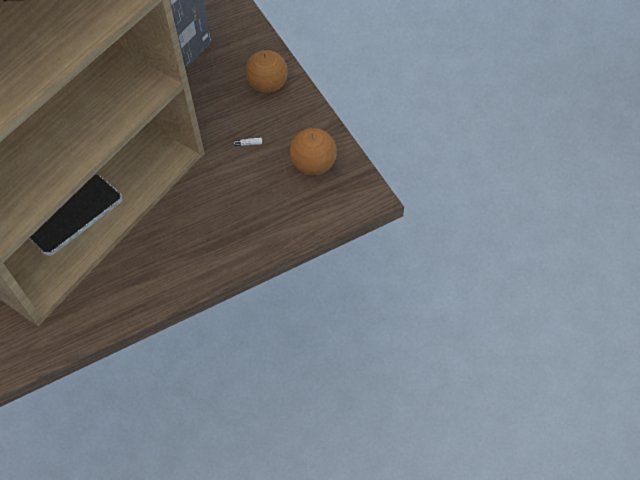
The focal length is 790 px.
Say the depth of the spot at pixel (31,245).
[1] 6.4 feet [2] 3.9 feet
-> 2
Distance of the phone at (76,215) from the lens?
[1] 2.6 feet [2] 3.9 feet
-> 2
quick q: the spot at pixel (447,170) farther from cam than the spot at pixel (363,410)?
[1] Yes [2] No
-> 1
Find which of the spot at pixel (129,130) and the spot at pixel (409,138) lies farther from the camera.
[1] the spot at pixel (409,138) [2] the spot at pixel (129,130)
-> 1
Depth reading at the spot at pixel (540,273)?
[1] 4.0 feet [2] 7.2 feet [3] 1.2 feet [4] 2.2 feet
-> 2
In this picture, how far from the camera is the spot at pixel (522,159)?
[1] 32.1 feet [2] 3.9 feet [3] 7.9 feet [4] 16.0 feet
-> 3
